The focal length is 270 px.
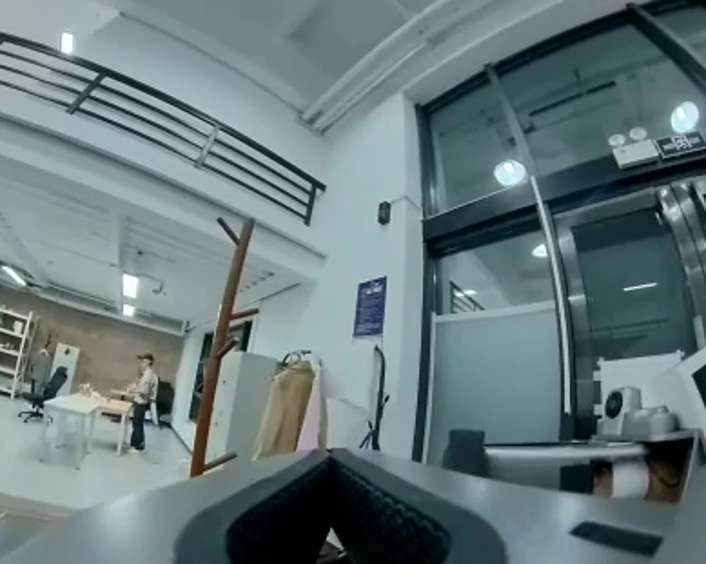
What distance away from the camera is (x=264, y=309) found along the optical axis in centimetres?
355.0

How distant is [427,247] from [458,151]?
116.9 cm

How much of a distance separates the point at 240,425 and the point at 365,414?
68.66 inches

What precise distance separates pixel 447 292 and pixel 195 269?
127.03 inches

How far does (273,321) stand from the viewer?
324.2 cm

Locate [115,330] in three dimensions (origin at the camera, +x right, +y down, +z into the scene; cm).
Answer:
(-553.6, 101.2, 500.6)

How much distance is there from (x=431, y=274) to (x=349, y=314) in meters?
0.754

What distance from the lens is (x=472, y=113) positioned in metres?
2.672

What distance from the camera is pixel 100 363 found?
458.0 centimetres

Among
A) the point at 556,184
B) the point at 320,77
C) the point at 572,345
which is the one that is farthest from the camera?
the point at 320,77

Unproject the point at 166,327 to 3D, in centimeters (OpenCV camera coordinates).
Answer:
(-453.5, 102.0, 573.1)

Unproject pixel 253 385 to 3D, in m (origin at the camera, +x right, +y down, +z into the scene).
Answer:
(-1.006, 1.040, 2.527)

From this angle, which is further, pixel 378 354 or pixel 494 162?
pixel 494 162

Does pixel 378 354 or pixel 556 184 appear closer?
pixel 378 354

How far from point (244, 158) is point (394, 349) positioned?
97.73 inches

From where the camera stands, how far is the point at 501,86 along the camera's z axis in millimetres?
2433

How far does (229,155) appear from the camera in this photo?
2.654 m

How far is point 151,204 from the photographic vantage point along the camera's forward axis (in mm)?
1806

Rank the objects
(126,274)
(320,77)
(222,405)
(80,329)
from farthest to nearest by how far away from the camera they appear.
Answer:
(80,329) > (320,77) > (126,274) > (222,405)

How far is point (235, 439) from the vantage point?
2235 millimetres

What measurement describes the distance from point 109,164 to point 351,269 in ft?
7.170

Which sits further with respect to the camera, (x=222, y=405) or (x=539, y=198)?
(x=222, y=405)

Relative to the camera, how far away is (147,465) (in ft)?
9.418
